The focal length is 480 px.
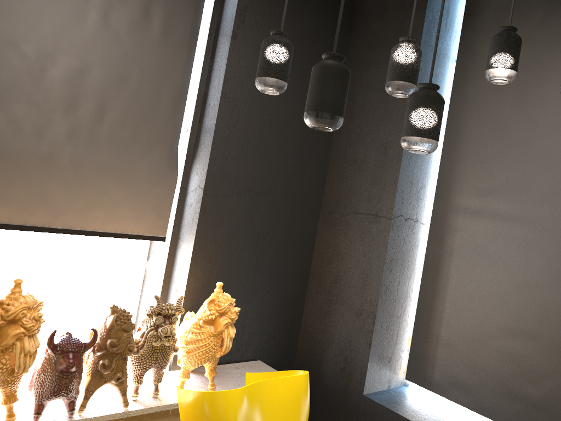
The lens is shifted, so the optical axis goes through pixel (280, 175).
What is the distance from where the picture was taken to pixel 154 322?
2536 millimetres

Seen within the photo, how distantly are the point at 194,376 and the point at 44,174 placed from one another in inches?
59.7

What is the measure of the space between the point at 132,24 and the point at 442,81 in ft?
7.30

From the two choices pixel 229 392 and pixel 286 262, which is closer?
pixel 229 392

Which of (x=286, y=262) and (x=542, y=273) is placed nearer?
(x=542, y=273)

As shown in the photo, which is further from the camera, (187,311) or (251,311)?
(251,311)

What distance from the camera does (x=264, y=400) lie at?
2244 millimetres

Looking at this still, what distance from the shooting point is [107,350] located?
236 centimetres

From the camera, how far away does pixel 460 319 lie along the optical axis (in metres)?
3.31

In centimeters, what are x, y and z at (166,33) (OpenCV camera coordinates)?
(-73, -91, 312)

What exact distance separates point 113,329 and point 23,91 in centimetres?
136

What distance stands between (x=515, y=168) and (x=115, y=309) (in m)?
2.60

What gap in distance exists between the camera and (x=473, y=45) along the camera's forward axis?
3.56 meters

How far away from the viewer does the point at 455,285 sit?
3.38 meters

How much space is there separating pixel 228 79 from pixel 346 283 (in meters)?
1.68

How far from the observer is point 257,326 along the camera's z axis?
139 inches

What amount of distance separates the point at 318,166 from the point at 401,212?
0.76 meters

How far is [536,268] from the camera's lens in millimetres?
3004

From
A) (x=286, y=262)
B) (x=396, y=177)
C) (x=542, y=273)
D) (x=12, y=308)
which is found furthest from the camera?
(x=286, y=262)

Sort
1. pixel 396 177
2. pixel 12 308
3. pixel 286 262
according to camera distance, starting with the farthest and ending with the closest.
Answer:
1. pixel 286 262
2. pixel 396 177
3. pixel 12 308

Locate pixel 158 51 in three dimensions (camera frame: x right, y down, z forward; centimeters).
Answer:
(-78, -79, 309)

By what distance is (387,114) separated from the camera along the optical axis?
352cm

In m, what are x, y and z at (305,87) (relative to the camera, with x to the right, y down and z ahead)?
(0.19, -0.66, 3.65)
